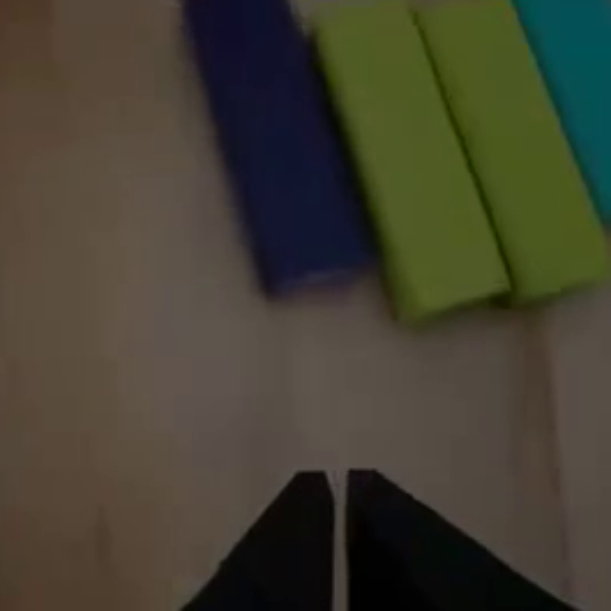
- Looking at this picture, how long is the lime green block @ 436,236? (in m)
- approx. 0.076m
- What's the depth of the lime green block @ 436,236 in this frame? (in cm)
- approx. 16.9cm
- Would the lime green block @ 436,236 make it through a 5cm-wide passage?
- yes
